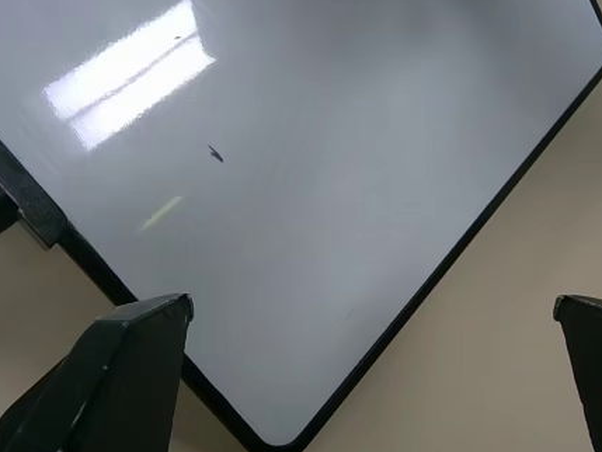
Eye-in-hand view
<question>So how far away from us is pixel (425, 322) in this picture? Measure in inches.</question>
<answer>Estimated at 7.8 in.</answer>
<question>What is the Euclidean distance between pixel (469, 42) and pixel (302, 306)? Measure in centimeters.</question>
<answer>12.7 cm or so.</answer>
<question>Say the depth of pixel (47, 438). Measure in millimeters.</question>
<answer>Estimated at 60 mm.</answer>
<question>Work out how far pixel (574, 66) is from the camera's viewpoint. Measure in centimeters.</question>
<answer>That's 25.4 cm.</answer>
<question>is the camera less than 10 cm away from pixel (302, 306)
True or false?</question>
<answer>False.</answer>
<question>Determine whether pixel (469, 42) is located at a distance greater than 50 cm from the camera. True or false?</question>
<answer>False.</answer>
